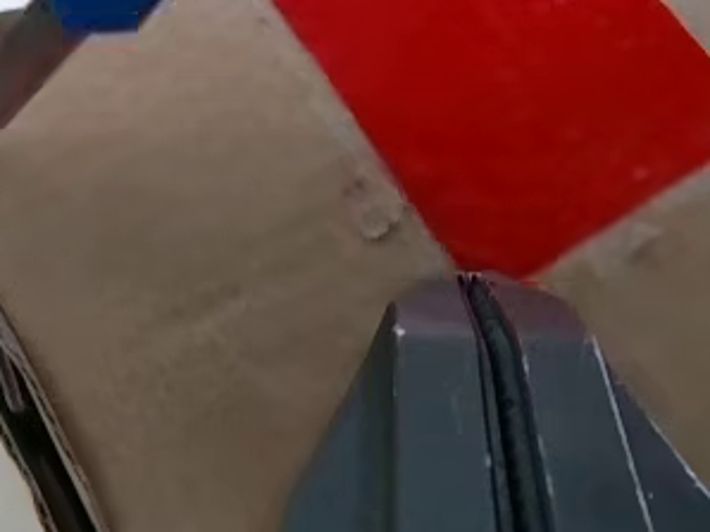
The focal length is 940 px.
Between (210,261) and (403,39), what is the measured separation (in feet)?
0.136

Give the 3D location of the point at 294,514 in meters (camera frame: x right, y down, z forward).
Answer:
(-0.004, 0.018, 0.067)

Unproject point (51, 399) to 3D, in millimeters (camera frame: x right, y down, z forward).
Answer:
(-32, 14, 101)

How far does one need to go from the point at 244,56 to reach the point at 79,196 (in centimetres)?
2.8

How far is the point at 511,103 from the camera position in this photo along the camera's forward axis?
0.393 ft

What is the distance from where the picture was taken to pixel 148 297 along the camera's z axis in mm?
106

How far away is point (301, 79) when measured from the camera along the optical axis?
12.1 cm

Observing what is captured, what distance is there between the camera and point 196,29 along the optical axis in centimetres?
12.5

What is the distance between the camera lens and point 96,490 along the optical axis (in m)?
0.096

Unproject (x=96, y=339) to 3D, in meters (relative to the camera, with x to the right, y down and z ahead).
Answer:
(-0.028, 0.008, 0.104)

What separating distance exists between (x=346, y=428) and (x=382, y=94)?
0.196ft

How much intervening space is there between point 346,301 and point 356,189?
15 millimetres

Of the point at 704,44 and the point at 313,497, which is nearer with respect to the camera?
the point at 313,497

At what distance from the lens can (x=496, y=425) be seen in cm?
6.8

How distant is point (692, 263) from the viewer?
10.7 centimetres

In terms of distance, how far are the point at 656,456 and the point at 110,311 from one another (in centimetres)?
6.3

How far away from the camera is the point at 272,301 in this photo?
0.104 meters

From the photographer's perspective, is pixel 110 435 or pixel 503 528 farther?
pixel 110 435

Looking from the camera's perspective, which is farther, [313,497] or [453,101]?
[453,101]

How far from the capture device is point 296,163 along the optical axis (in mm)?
113
